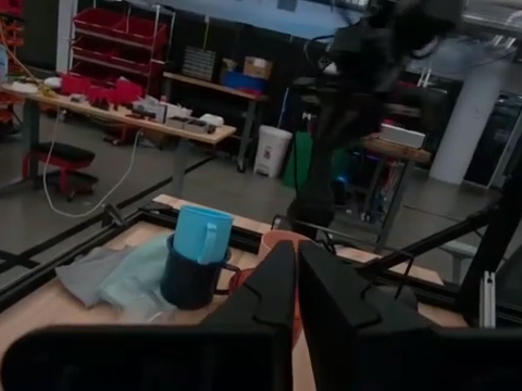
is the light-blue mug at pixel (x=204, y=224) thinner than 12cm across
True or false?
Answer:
True
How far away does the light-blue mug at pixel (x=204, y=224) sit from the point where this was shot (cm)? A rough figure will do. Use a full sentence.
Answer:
In camera coordinates, the light-blue mug at pixel (x=204, y=224) has a depth of 51cm.
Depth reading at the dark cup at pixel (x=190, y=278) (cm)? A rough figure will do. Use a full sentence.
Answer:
The dark cup at pixel (x=190, y=278) appears at a camera distance of 53cm.
